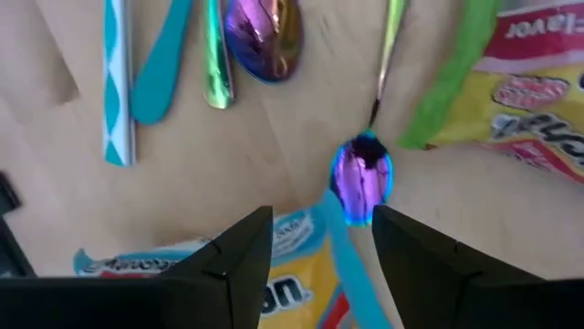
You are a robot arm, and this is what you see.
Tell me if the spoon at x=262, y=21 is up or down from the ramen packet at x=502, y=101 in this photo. up
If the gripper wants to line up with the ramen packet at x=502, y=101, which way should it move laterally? right
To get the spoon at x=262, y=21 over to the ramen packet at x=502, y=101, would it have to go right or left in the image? right
